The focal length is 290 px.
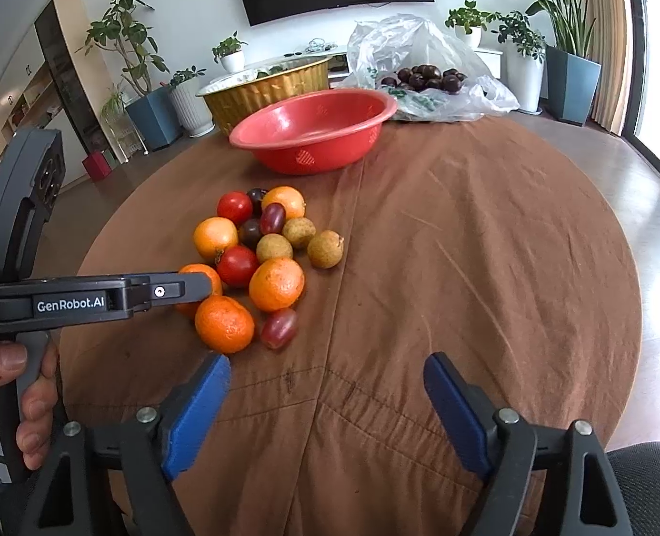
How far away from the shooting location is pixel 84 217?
68.22 inches

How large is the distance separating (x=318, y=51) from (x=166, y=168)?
1752mm

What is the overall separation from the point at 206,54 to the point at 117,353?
2.47m

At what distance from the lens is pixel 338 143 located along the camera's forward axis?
26.0cm

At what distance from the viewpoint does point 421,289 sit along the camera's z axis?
18.7cm

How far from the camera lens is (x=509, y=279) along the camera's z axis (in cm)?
17.7

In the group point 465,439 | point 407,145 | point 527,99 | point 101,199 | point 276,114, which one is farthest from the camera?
point 101,199

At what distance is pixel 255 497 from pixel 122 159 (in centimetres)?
327.1

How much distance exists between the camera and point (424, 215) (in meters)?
0.24

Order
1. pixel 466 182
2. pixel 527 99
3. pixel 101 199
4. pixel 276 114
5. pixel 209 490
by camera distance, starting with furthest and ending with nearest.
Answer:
pixel 101 199 > pixel 527 99 > pixel 276 114 > pixel 466 182 > pixel 209 490

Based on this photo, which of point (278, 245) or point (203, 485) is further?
point (278, 245)

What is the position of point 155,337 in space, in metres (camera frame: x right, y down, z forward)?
(-0.139, 0.054, 0.197)

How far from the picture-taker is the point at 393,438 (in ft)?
0.42

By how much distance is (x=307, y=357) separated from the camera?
0.17 metres

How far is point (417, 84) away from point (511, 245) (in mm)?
323

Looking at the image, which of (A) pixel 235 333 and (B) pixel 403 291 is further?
(B) pixel 403 291

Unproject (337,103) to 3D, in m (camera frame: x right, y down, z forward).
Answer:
(0.011, -0.232, 0.364)

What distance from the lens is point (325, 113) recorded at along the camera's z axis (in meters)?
0.38

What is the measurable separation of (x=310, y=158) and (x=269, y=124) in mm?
140

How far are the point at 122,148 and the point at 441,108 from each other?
3114 millimetres

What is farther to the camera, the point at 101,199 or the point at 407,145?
the point at 101,199

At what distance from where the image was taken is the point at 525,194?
23.6 cm

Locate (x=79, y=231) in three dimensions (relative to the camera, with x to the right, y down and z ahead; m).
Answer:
(-1.900, -0.300, 1.598)
